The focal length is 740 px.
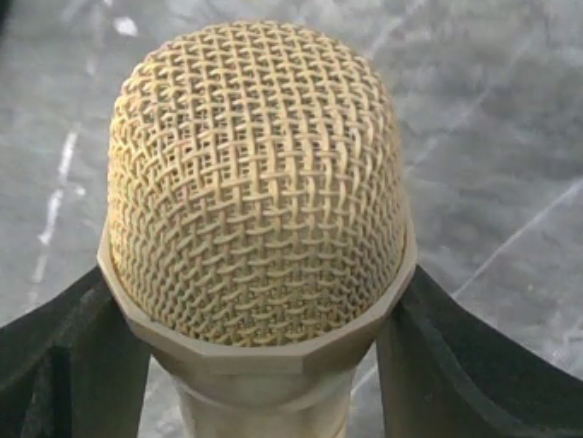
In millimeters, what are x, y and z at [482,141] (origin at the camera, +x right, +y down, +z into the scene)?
(59, -24, 229)

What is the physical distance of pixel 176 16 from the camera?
23.6cm

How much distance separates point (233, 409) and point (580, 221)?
15.2cm

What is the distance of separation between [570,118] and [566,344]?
0.244 ft

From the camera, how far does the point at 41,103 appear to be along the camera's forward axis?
0.256 m

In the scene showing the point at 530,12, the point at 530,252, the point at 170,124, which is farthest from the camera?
the point at 530,252

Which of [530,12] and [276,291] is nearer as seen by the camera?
[276,291]

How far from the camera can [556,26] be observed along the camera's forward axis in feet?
0.701

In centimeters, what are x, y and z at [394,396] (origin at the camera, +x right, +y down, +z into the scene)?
(1.6, 2.7, 11.6)

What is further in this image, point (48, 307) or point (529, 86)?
point (529, 86)

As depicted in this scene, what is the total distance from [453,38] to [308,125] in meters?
0.142

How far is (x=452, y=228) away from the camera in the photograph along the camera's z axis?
0.786ft

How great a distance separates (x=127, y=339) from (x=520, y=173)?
14.9cm

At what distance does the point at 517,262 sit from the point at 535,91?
0.181 ft

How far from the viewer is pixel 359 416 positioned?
0.880ft

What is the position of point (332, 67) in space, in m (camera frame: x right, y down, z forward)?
(0.006, -0.021, 0.100)

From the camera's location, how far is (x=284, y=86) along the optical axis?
0.317 ft

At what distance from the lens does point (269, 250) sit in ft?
0.317

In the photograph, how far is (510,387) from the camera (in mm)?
78

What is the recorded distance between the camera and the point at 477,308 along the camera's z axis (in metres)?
0.247

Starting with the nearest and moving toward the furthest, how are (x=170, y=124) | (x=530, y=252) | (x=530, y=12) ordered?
(x=170, y=124) → (x=530, y=12) → (x=530, y=252)

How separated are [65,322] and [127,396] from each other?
0.083ft
